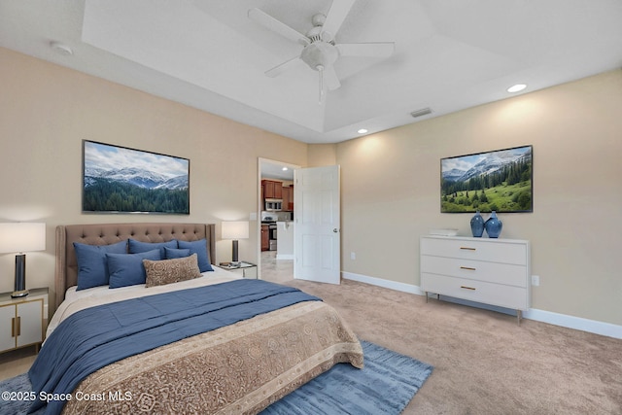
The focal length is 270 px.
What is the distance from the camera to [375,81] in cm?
350

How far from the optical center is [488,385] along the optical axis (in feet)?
6.29

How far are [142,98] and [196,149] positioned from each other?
828mm

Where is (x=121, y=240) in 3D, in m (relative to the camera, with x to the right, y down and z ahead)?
(-2.04, 0.36, 2.89)

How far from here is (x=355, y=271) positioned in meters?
4.93

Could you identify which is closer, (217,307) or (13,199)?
(217,307)

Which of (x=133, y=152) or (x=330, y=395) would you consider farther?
(x=133, y=152)

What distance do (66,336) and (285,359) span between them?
131cm

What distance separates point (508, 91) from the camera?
3.15 metres

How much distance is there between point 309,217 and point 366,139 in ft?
5.76

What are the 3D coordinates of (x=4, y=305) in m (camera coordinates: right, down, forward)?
(-2.40, 0.77, 2.10)

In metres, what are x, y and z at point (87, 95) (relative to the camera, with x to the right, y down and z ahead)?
(-2.34, -1.17, 2.80)

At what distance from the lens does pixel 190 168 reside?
3.62 m

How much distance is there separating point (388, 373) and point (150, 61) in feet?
11.4

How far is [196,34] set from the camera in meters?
2.61

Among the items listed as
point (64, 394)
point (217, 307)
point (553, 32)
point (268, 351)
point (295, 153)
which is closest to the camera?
point (64, 394)

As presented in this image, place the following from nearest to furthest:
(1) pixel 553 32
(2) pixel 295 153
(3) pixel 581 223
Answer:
(1) pixel 553 32 → (3) pixel 581 223 → (2) pixel 295 153

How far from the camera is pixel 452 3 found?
240cm

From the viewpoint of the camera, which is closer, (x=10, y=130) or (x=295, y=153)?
(x=10, y=130)

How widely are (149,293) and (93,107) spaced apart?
2.09 meters

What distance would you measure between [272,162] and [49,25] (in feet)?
9.83

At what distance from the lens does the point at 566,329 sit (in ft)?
9.31

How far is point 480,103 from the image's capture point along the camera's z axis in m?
3.50
